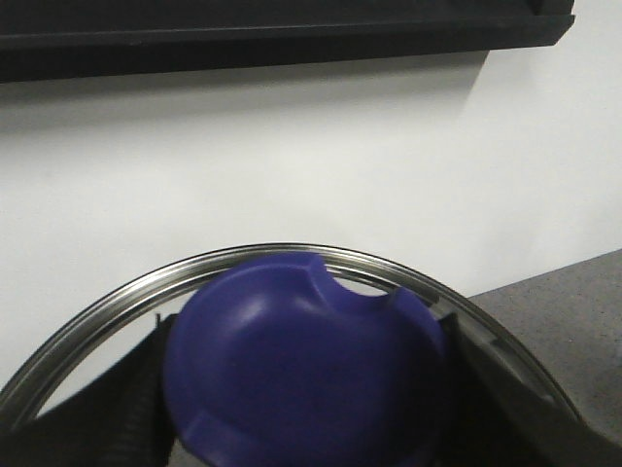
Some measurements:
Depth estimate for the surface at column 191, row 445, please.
8.3 centimetres
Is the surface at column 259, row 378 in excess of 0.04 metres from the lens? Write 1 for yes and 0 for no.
1
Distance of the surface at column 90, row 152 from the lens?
32.3 centimetres
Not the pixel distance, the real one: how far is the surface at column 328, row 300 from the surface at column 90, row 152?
27.2 centimetres
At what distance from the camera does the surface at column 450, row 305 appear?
19.5 centimetres
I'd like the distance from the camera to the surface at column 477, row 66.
44.4 centimetres
